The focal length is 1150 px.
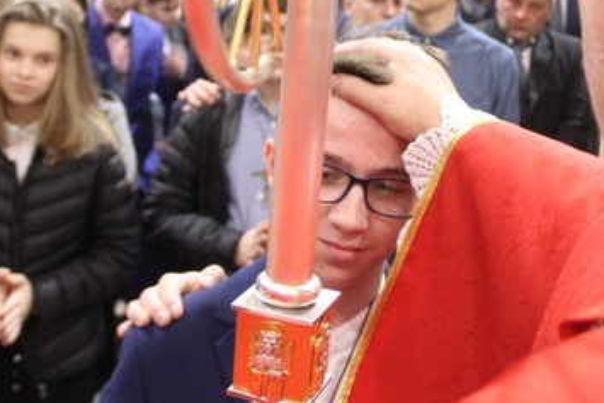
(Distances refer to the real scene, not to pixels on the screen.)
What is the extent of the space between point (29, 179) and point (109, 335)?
758 mm

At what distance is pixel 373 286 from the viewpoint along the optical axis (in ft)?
7.04

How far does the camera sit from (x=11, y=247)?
10.7 feet

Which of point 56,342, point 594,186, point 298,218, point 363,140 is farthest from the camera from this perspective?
point 56,342

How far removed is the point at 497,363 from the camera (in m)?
1.64

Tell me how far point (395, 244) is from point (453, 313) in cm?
43

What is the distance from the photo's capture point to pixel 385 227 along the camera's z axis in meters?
2.03

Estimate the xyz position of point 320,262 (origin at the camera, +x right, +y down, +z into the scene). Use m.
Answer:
(0.03, 0.11, 2.04)

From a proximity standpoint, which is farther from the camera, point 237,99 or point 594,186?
point 237,99

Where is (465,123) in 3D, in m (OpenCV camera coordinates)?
(0.24, -0.12, 1.71)

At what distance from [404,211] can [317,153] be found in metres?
0.95

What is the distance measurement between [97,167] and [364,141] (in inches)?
62.6

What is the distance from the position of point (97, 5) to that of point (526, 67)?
6.86 ft

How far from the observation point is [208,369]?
2.10 metres

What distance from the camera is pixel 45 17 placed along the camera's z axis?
3.39 metres

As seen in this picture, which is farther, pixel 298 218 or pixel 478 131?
pixel 478 131

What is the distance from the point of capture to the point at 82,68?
11.4 feet

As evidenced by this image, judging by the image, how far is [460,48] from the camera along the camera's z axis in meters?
3.99

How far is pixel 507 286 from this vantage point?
5.26ft

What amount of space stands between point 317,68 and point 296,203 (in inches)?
5.1

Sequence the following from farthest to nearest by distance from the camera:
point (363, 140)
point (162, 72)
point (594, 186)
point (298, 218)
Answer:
point (162, 72) → point (363, 140) → point (594, 186) → point (298, 218)

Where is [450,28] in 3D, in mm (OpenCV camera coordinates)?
(526, -616, 4033)
